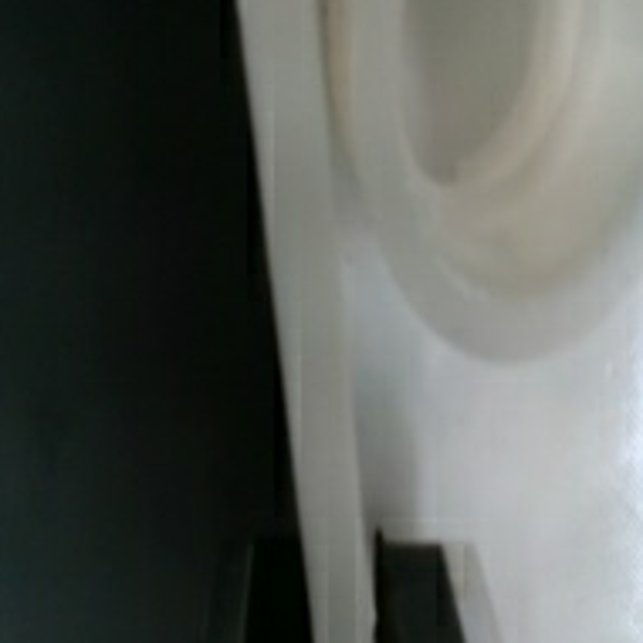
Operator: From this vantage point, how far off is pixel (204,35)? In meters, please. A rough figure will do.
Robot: 0.06 meters
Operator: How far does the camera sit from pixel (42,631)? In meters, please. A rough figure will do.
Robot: 0.10 meters
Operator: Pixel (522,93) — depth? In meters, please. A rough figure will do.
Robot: 0.08 meters
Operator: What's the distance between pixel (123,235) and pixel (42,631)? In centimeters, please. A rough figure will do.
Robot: 5 centimeters
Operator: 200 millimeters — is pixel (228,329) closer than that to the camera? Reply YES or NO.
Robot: YES
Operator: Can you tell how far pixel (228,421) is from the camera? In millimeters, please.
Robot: 76 millimeters
